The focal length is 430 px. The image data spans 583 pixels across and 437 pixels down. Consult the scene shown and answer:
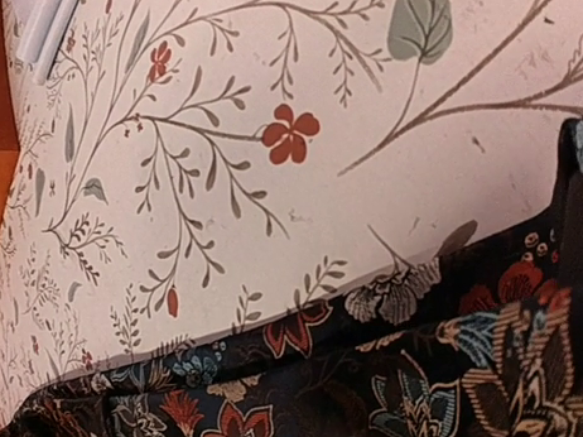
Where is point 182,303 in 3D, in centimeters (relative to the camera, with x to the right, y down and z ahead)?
(-4.0, 3.1, 15.3)

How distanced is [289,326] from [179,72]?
3.91 inches

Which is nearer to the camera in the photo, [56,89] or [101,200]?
[101,200]

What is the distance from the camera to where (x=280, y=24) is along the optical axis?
0.395ft

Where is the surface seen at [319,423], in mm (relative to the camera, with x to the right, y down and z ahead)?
(7, 54, 104)

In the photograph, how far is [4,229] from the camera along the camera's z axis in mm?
316

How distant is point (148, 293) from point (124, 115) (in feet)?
0.253

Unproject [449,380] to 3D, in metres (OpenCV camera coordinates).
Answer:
(0.031, 0.032, 0.076)

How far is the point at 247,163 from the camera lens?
5.11 inches

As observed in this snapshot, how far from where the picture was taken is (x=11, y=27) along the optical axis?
318 mm

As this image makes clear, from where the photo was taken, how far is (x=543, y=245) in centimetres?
7.6

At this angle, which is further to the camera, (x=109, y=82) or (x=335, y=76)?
(x=109, y=82)

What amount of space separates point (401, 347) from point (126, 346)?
14.2 cm

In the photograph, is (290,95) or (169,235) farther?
(169,235)

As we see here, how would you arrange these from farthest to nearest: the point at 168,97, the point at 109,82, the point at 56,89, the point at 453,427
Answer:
the point at 56,89
the point at 109,82
the point at 168,97
the point at 453,427

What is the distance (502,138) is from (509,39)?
23 millimetres

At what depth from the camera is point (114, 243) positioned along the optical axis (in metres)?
0.184

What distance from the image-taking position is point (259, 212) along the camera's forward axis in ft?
0.418

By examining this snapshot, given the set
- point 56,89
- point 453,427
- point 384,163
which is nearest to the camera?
point 453,427

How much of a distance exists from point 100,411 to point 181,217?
4.45 inches

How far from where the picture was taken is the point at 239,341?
129 mm

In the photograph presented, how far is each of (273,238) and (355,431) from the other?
58mm

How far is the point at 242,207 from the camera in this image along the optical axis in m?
0.131
